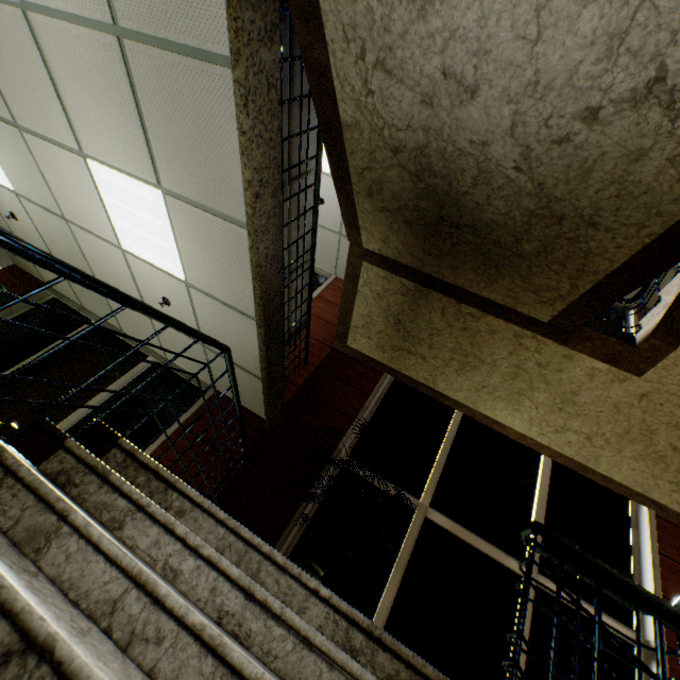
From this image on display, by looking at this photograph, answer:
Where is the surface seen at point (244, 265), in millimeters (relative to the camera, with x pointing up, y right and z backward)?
(646, -820, -2934)

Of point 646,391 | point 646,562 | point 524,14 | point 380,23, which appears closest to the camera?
point 524,14

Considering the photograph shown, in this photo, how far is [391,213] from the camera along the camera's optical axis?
10.8 feet

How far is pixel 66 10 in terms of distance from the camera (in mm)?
2252

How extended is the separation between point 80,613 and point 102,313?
18.6 feet

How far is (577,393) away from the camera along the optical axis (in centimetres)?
407

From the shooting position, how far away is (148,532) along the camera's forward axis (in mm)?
1483

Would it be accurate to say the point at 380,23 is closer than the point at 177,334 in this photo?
Yes

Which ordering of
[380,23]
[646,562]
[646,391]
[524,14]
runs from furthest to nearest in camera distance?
1. [646,562]
2. [646,391]
3. [380,23]
4. [524,14]

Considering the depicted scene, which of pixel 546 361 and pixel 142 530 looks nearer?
pixel 142 530

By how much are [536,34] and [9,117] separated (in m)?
4.67

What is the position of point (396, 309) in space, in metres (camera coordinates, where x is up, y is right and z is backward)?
(0.42, 0.78, -4.70)

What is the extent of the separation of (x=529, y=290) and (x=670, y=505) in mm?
3708

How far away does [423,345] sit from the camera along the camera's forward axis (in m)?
4.85

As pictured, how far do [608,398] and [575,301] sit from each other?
1630 millimetres

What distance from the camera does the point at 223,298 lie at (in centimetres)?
343

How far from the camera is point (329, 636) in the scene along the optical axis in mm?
1539

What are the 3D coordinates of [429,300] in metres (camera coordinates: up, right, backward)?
(0.51, 1.14, -4.33)

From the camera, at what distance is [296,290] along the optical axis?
4078mm

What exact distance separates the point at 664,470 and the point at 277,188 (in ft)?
17.6

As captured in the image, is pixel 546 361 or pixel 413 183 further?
pixel 546 361

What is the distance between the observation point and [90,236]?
13.4 ft

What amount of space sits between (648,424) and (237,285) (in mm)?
4742
